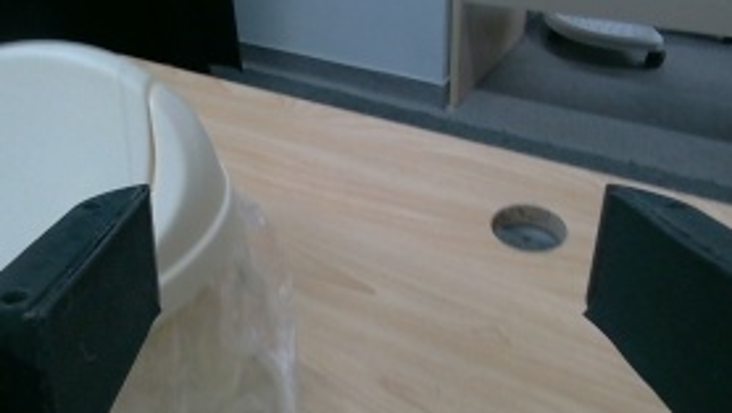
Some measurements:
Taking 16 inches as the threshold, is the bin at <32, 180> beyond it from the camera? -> nope
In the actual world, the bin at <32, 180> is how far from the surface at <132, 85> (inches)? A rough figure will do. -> approx 2 inches
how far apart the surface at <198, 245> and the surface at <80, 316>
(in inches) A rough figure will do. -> Straight line: 5 inches.
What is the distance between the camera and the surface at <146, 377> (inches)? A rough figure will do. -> It's 8 inches away.
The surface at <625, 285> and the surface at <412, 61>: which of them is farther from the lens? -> I think the surface at <412, 61>.
